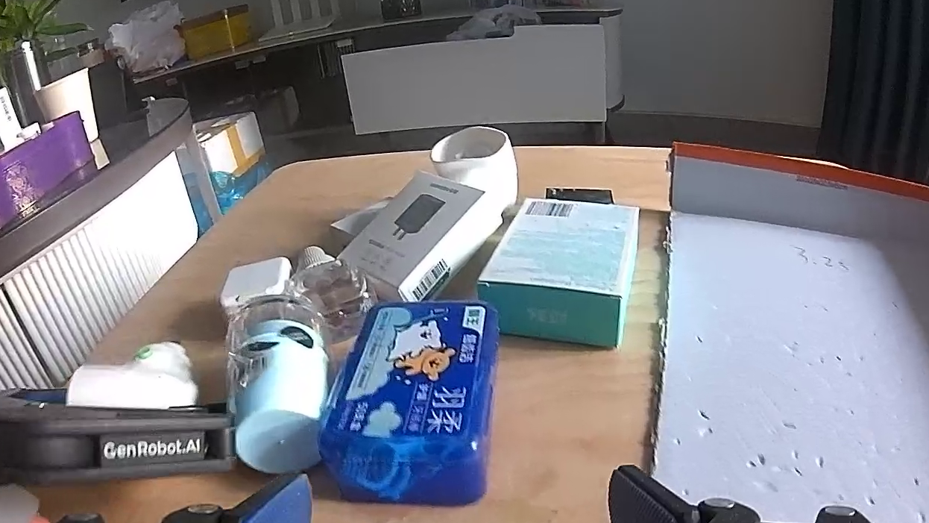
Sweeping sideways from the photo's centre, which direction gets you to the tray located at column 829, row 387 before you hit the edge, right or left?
Right
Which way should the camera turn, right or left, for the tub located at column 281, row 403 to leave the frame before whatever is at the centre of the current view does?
Right
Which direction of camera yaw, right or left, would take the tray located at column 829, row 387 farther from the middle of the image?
Left
